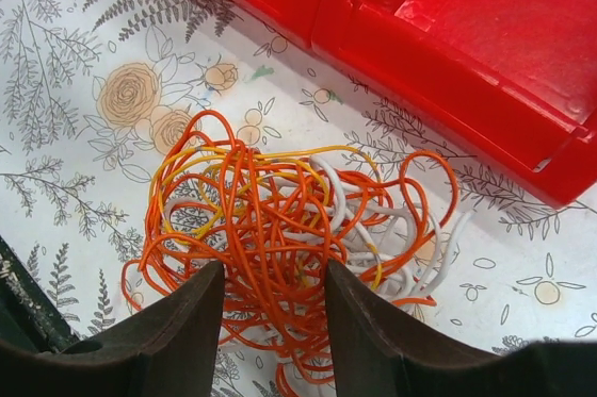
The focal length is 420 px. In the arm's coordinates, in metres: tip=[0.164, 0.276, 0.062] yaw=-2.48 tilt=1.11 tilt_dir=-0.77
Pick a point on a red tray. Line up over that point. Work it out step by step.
Red tray: pixel (498, 47)
Spot straight below the gripper: (273, 271)
Error right in the picture ≈ 0.093 m
Error up in the picture ≈ 0.104 m
Picture right, in the arm's axes = (cos(yaw), sin(yaw)) = (cos(-2.48), sin(-2.48)) = (-0.789, -0.614)
Picture up, in the arm's axes = (-sin(yaw), cos(yaw)) = (0.614, -0.789)
Move = error right * picture right + error up * picture up = 0.093 * (-0.789, -0.614) + 0.104 * (0.614, -0.789) = (-0.010, -0.139) m
Target = tip + move = (0.164, 0.276) + (-0.010, -0.139) = (0.154, 0.137) m
Length of the move = sqrt((-0.010)^2 + (-0.139)^2) = 0.139 m
Lined up before moving (within 0.02 m)? 0.139 >= 0.02, so no
